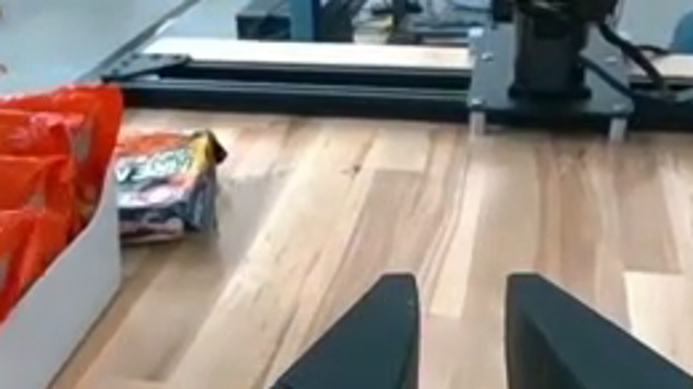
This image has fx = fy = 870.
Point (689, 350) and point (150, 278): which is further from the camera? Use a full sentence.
Looking at point (689, 350) and point (150, 278), the one further back is point (150, 278).
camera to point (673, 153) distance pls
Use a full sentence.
The distance from the camera to point (673, 153) is 62.7 cm.
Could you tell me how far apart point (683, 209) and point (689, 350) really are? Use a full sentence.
The actual distance between point (683, 209) and point (689, 350) is close to 15.2 cm.
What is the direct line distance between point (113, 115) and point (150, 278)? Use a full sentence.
In the real scene, point (113, 115) and point (150, 278) are separated by 10.6 cm, point to point.
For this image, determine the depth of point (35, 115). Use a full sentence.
From the look of it, point (35, 115) is 43.0 cm from the camera.
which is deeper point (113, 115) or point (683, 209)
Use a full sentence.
Between point (113, 115) and point (683, 209), the object deeper in the scene is point (683, 209).
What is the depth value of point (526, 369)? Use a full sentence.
Measured from the camera, point (526, 369) is 9.2 cm away.
